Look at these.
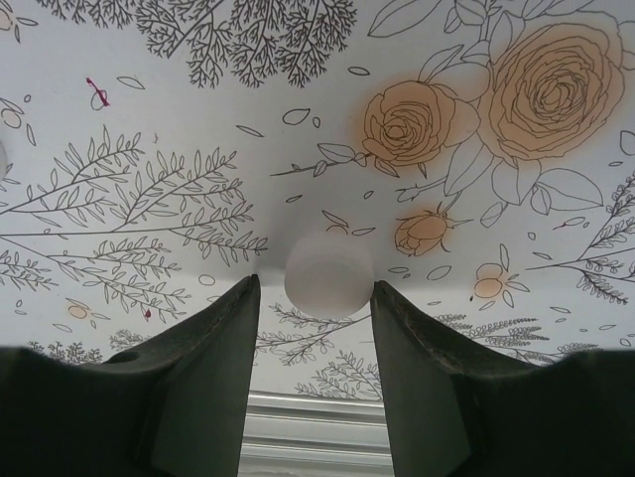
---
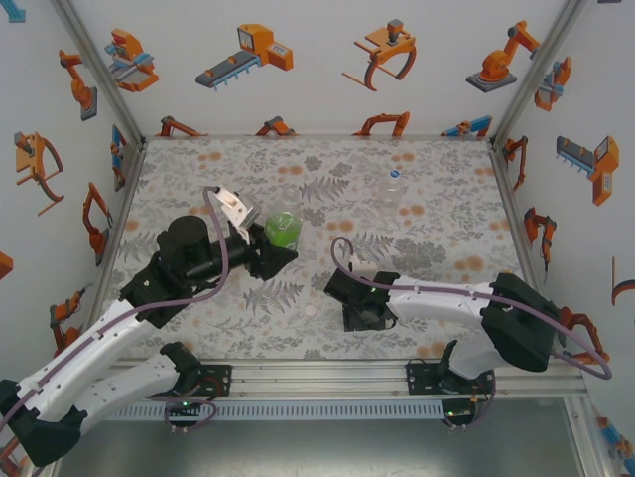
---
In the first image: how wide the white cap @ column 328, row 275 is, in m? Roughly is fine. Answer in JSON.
{"value_m": 0.03}
